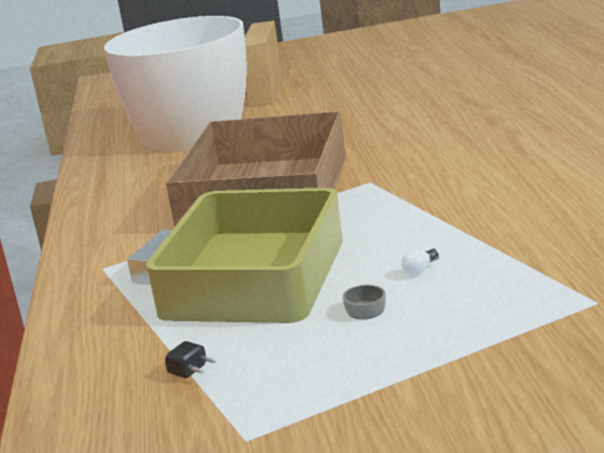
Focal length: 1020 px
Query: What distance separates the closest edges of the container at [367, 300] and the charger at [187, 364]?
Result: 149 mm
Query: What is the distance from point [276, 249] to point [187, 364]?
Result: 262 mm
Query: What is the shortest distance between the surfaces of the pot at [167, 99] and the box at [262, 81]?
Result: 34 mm
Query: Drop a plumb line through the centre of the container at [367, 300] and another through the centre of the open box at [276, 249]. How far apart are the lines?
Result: 161 mm
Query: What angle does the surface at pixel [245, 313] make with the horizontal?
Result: 90°
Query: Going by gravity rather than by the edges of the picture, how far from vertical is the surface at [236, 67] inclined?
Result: 7°
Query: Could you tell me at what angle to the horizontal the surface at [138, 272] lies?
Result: 90°
